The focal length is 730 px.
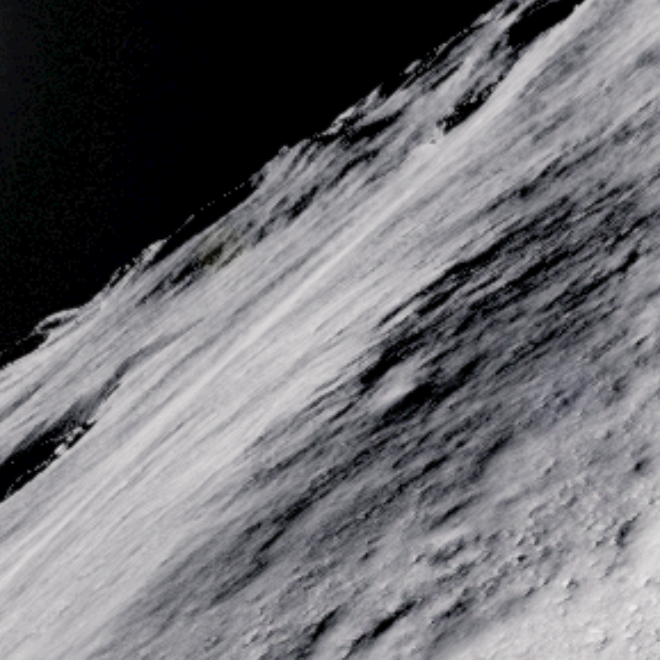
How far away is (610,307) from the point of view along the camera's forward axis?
14883 millimetres

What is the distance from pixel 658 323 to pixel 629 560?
660 centimetres

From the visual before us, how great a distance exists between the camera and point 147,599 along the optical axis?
14.1 metres

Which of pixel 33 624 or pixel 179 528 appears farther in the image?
pixel 33 624

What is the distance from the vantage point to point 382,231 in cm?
4962

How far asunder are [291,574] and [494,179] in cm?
3191

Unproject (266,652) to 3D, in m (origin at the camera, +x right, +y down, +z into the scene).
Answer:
(-0.82, 4.28, 9.91)

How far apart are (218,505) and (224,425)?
818 centimetres

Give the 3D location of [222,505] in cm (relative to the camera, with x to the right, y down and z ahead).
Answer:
(-233, 388, 1646)

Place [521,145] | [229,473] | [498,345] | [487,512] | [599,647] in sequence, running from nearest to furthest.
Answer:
1. [599,647]
2. [487,512]
3. [498,345]
4. [229,473]
5. [521,145]

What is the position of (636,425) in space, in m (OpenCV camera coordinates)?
(4.27, 1.32, 9.95)

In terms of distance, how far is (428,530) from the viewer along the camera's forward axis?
10.5 m

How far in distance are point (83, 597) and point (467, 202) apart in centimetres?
2725

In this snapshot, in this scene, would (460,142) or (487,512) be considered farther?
(460,142)

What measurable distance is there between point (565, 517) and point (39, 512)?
5641 centimetres

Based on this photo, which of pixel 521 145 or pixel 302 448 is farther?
pixel 521 145

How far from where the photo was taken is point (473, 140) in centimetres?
6808

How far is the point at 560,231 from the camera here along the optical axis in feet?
73.2

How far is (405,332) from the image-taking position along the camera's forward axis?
69.1 feet

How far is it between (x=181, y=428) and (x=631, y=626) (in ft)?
85.6

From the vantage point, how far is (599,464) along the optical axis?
31.3ft

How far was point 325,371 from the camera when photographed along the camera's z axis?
2220cm

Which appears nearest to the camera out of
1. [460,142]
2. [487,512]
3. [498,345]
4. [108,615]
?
[487,512]
